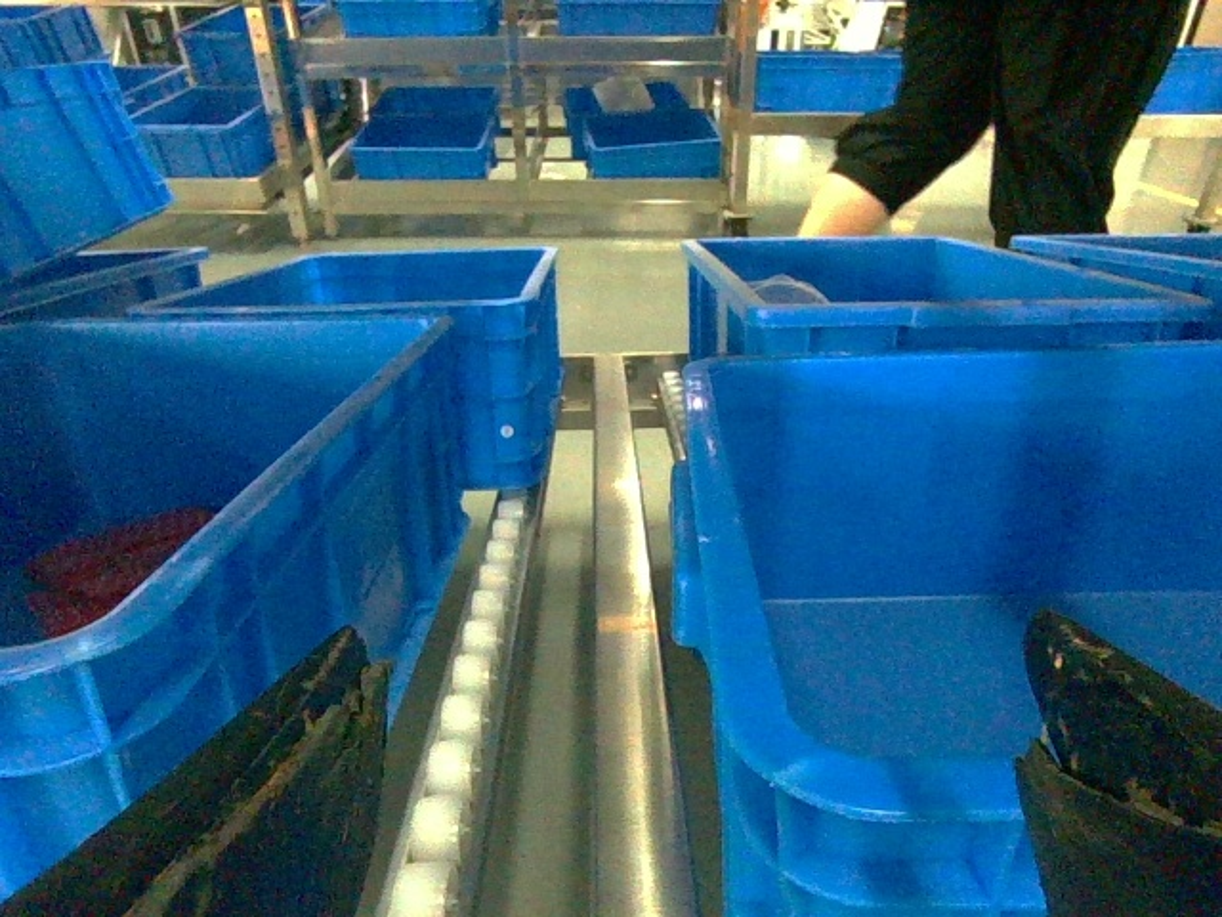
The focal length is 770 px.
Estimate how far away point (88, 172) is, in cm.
80.4
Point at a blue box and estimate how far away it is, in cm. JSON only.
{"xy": [898, 505], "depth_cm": 46.0}
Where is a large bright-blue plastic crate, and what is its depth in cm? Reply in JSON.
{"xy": [516, 348], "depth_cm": 61.5}
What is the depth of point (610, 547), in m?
0.552
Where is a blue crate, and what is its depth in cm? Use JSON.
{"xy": [79, 176], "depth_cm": 79.3}
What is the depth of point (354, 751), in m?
0.088
